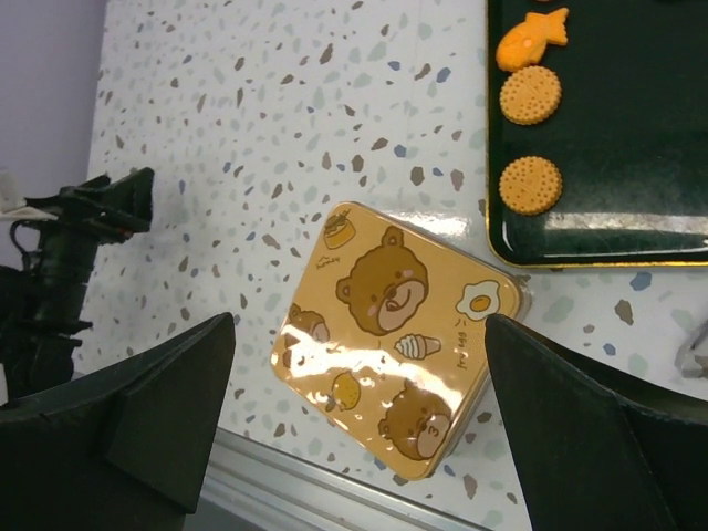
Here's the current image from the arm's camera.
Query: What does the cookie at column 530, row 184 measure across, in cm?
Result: 4.8
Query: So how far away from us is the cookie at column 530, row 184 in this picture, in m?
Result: 0.354
